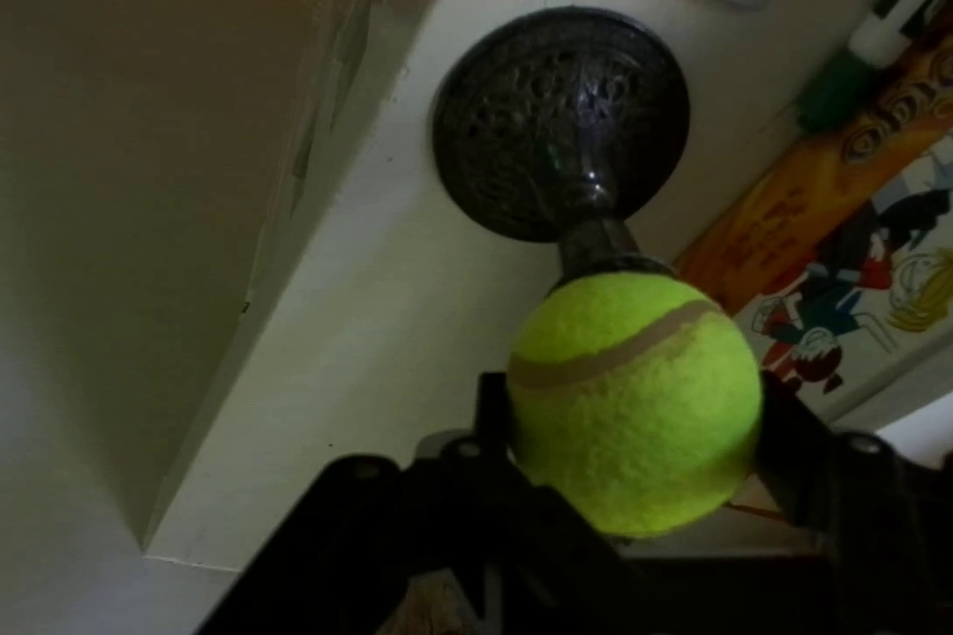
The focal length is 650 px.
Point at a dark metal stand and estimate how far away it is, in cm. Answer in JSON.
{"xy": [551, 123], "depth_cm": 21.4}
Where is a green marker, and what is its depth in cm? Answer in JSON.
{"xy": [851, 79], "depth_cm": 21.8}
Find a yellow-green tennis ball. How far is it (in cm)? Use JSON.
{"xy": [635, 405], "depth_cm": 13.3}
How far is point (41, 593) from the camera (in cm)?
40.6
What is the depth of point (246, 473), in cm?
38.5
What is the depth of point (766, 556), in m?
0.097
